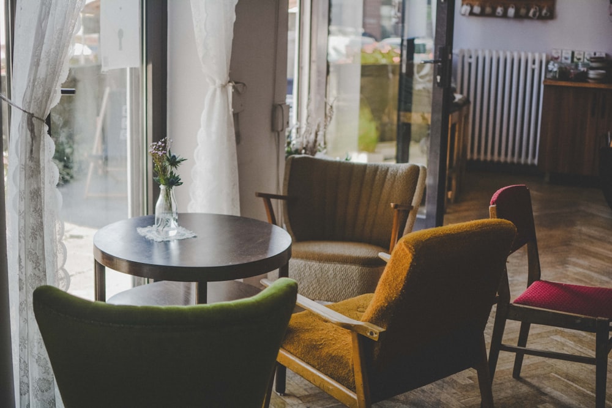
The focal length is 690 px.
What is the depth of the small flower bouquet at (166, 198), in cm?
248.2
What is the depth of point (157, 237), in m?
2.525
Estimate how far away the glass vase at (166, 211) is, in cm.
250.6
